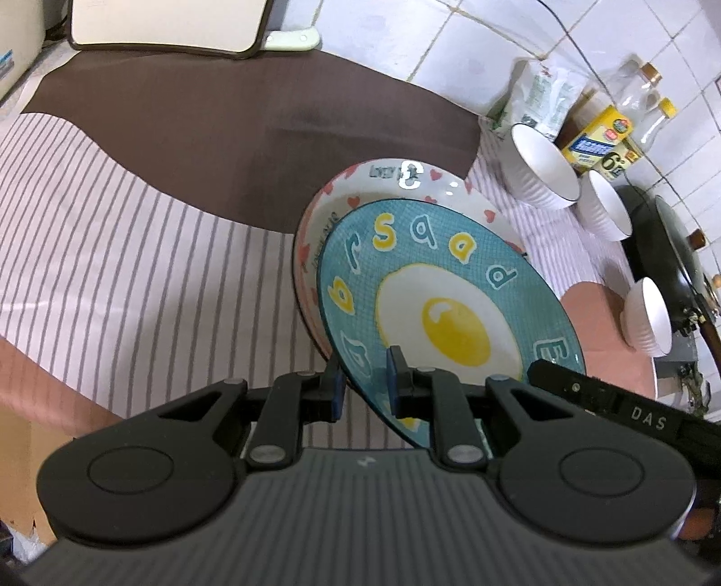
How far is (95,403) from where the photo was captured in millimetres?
127

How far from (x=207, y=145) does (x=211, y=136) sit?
0.035 ft

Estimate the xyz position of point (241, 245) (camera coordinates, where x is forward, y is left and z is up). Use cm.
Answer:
(20.2, 7.7, 2.1)

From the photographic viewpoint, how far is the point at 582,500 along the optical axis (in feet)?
0.131

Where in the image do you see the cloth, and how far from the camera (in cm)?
(112,225), 17.1 cm

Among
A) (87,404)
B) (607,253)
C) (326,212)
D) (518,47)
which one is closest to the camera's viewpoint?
(87,404)

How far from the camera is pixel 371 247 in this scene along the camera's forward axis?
0.649ft

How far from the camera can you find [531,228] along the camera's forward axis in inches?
13.78

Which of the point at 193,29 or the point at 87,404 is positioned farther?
the point at 193,29

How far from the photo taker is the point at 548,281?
0.318 m

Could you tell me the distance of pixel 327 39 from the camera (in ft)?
1.123

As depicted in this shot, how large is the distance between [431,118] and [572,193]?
19.9 centimetres

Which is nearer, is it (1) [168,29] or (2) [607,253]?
(1) [168,29]

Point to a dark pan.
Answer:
[676,261]

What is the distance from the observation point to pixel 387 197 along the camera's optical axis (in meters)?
0.239

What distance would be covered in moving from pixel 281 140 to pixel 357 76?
0.566 feet

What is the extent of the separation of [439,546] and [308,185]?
24.2cm

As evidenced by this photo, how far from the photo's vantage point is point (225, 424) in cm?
7.2

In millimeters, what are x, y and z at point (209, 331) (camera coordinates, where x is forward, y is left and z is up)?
(173, 86, -28)
